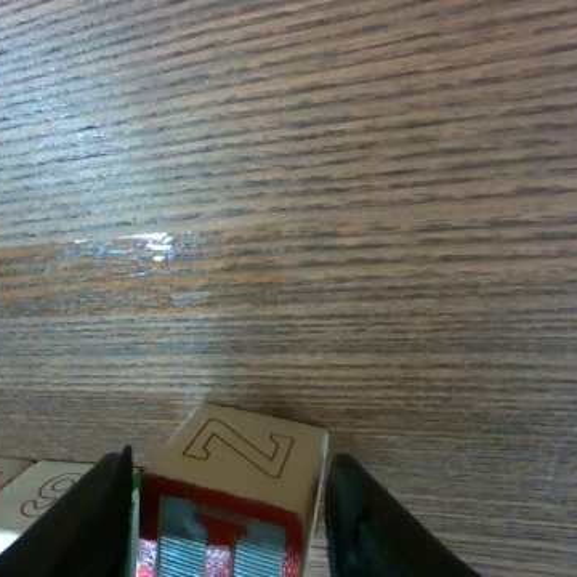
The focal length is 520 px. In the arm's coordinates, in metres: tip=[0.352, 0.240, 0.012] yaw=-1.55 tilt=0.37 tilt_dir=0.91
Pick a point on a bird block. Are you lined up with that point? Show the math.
Bird block: at (231, 483)
Going straight down, the gripper lands at: (228, 478)
Error right in the picture ≈ 0.003 m
Error up in the picture ≈ 0.003 m
Picture right, in the arm's axes = (cos(yaw), sin(yaw)) = (cos(-1.55), sin(-1.55)) = (0.021, -1.000)
Picture up, in the arm's axes = (-sin(yaw), cos(yaw)) = (1.000, 0.021)
Move = error right * picture right + error up * picture up = 0.003 * (0.021, -1.000) + 0.003 * (1.000, 0.021) = (0.003, -0.003) m
New position = tip + move = (0.352, 0.240) + (0.003, -0.003) = (0.355, 0.237) m
Distance to move = sqrt(0.003^2 + (-0.003)^2) = 0.004 m
Lined up (within 0.02 m)? 0.004 < 0.02, so yes
